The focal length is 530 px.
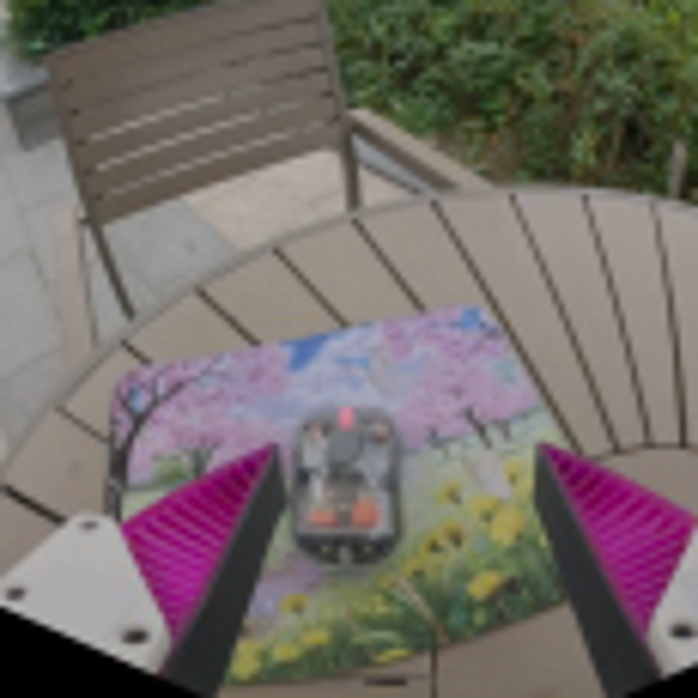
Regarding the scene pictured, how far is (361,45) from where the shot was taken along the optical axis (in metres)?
2.072

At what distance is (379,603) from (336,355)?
17.2 centimetres

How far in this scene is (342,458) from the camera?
0.905ft

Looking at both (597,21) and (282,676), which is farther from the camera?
(597,21)

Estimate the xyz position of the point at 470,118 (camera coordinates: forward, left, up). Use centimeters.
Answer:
(199.2, -49.0, 93.9)

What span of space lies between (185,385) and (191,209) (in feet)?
5.454

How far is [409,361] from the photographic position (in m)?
0.355

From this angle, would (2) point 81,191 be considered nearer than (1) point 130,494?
No

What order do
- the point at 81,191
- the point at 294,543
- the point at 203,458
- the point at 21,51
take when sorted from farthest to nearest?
the point at 21,51 → the point at 81,191 → the point at 203,458 → the point at 294,543

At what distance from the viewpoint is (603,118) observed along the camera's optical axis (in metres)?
1.522

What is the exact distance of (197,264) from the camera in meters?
1.645

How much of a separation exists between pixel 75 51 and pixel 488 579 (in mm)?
872

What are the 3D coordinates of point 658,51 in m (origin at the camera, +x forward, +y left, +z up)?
(1.349, -1.030, 0.966)

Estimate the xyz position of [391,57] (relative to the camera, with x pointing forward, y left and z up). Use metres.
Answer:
(2.056, -0.163, 1.255)

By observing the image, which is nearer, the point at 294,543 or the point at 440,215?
the point at 294,543

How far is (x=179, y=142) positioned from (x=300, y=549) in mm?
724

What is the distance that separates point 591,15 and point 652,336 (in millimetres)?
1706

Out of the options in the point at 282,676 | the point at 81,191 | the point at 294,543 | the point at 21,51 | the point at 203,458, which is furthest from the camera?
the point at 21,51

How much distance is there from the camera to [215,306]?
15.98 inches

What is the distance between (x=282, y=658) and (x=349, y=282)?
0.279 metres

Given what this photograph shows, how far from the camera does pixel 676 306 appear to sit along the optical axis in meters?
0.365

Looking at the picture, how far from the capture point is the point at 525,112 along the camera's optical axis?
1.759m

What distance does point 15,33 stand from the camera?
7.447ft
